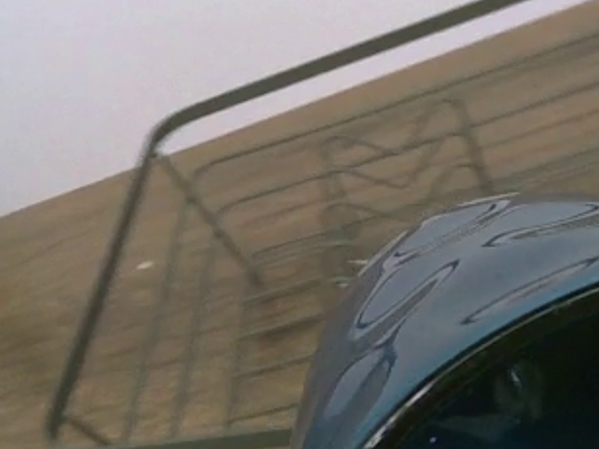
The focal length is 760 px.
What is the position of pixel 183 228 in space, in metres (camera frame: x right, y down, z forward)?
(-0.090, 0.003, 0.592)

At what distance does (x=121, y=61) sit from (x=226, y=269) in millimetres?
230

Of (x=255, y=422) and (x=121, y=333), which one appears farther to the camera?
(x=121, y=333)

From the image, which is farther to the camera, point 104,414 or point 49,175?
point 49,175

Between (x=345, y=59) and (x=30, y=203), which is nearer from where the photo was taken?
(x=345, y=59)

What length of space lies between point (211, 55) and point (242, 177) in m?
0.11

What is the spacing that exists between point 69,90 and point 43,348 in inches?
9.48

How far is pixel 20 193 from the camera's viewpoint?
0.74 m

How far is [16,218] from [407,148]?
0.40 m

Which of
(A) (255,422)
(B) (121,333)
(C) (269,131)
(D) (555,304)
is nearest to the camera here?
(D) (555,304)

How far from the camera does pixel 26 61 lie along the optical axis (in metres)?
0.65

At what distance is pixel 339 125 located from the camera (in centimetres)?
61.7

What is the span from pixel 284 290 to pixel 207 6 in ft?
0.87

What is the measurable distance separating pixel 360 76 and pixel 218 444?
17.82 inches

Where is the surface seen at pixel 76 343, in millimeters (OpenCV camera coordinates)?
(-94, 50, 321)

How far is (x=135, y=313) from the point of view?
0.53 metres

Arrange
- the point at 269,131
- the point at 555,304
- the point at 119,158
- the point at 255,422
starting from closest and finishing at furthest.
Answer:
the point at 555,304, the point at 255,422, the point at 269,131, the point at 119,158

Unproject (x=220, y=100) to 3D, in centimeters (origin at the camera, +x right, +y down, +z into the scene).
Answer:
(-4.9, -7.7, 47.2)

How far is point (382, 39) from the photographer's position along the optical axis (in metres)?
0.48

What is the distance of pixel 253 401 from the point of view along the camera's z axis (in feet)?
1.37

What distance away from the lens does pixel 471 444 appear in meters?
0.14

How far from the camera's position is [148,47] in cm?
64.0

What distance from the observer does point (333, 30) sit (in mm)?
629
